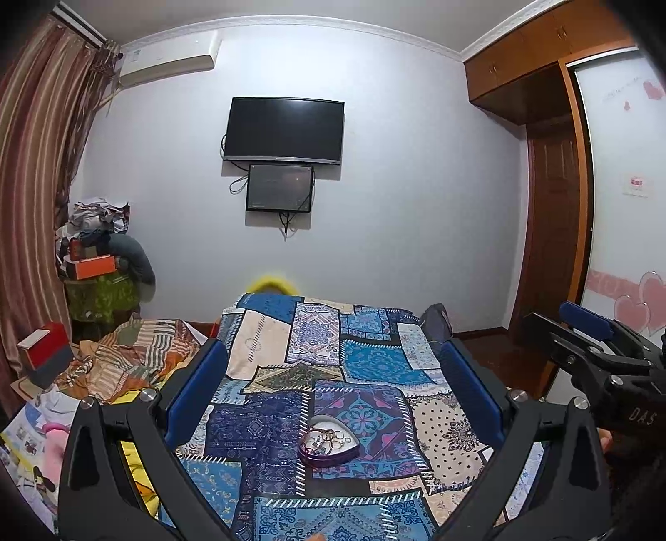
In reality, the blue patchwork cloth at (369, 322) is 195 millimeters wide.
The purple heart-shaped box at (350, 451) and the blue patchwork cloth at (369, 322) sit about 644 millimeters from each other.
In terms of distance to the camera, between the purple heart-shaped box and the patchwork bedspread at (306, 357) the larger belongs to the patchwork bedspread.
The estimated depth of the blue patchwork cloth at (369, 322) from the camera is 964 millimeters.
